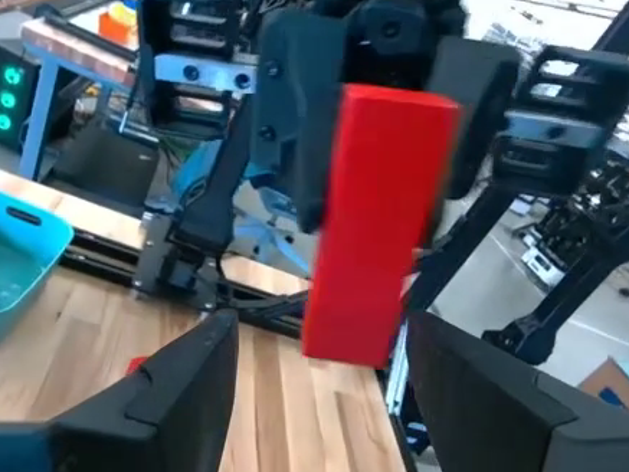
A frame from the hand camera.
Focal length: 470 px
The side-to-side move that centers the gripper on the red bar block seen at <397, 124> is 0.015 metres right.
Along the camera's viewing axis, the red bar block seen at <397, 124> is 0.107 metres out.
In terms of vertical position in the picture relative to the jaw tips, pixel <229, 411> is further down.
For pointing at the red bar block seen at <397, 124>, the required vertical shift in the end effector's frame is up.
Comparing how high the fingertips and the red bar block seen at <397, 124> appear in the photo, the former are lower.
